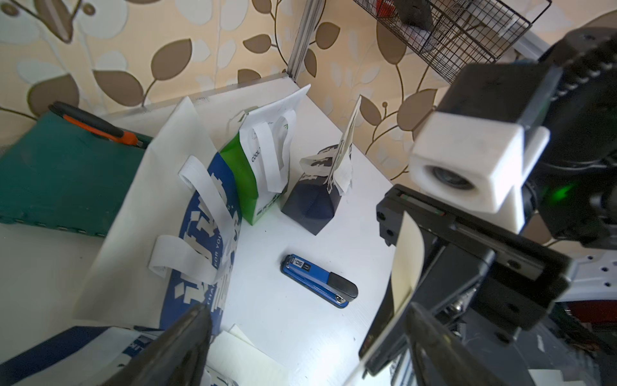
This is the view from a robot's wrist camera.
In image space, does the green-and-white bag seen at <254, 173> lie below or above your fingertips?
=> above
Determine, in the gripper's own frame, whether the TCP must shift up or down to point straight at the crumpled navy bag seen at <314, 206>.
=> down
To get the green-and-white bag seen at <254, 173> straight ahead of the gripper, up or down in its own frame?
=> down
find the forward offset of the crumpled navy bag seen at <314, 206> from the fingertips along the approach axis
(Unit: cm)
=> around 31.4 cm
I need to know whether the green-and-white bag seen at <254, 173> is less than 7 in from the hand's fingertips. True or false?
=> false
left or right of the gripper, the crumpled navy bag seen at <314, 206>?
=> right
